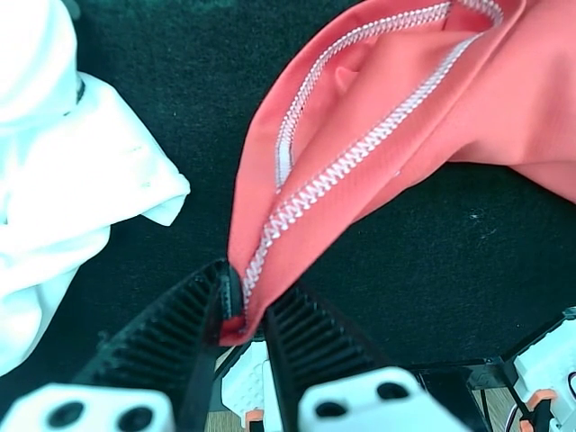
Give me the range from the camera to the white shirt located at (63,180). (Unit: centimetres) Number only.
18.0
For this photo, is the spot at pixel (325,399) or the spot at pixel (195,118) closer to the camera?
spot at pixel (325,399)
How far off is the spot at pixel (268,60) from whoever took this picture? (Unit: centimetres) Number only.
17.7
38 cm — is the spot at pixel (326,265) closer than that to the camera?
Yes.
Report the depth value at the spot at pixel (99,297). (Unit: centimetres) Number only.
24.3
